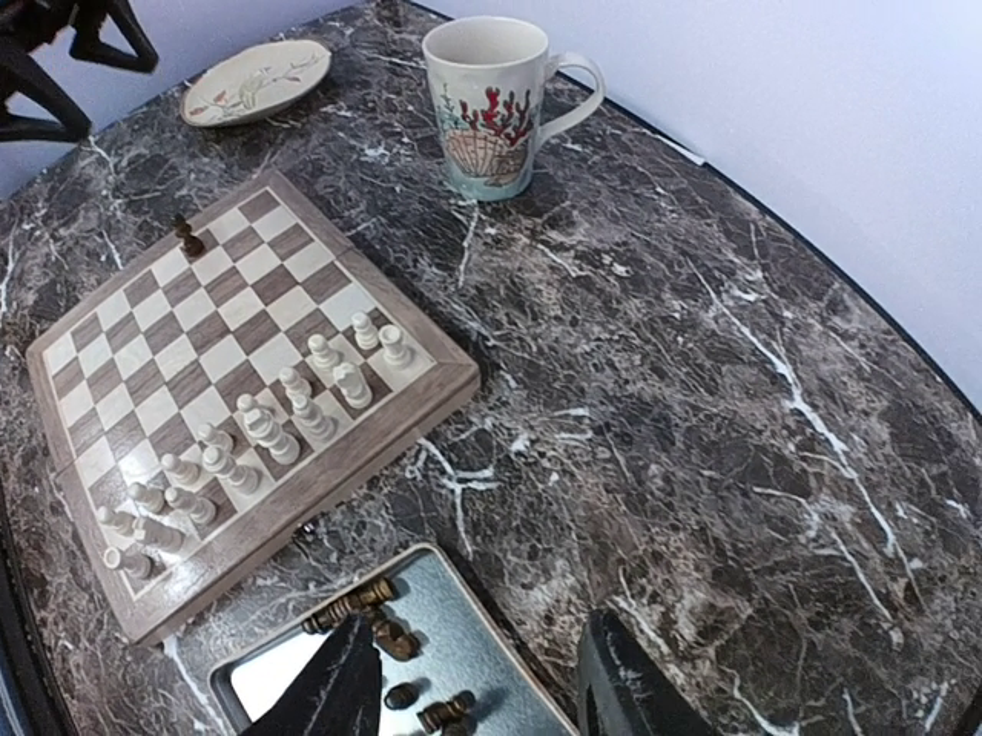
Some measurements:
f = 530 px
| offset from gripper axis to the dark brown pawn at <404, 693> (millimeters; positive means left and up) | (+41, -182) |
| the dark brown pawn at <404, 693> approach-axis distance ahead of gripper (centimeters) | 9 |
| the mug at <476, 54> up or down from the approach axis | up |
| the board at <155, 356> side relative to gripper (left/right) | left |
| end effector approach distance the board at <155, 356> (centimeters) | 25 |
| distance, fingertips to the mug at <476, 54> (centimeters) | 42 |
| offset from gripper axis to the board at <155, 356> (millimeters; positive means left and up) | (+240, -51) |
